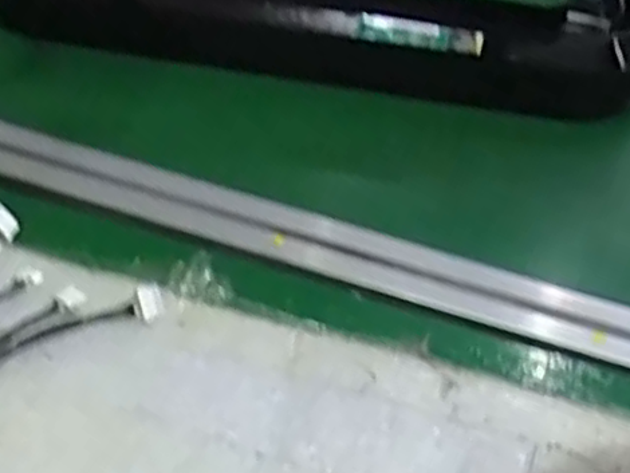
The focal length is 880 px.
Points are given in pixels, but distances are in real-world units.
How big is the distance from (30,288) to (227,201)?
0.405ft

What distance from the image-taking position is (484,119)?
1.875ft

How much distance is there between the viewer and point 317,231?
0.469 m

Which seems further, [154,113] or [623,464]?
[154,113]

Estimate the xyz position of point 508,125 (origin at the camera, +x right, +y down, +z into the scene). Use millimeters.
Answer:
(126, -73, 569)

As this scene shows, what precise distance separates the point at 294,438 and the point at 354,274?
11.5 cm

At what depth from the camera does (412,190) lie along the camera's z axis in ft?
2.000

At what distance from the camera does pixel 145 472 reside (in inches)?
13.34

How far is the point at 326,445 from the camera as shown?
35.7 cm

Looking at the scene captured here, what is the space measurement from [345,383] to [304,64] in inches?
10.76

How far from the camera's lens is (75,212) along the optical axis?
1.526 feet

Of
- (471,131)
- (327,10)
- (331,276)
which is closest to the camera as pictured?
(331,276)

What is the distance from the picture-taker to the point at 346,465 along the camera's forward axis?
0.349 metres

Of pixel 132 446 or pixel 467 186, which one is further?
pixel 467 186

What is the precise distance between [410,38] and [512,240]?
0.546 ft

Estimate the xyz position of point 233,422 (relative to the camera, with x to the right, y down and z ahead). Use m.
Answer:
(-0.033, 0.075, 0.360)

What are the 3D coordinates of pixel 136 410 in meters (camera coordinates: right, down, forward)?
(-0.072, 0.070, 0.359)

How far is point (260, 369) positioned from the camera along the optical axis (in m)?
0.385

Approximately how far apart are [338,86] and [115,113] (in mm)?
160

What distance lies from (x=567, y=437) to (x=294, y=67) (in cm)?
31.9

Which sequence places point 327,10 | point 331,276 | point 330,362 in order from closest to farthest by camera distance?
point 330,362 → point 331,276 → point 327,10

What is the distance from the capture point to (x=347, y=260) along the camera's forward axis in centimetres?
45.6

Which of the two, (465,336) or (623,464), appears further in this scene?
(465,336)
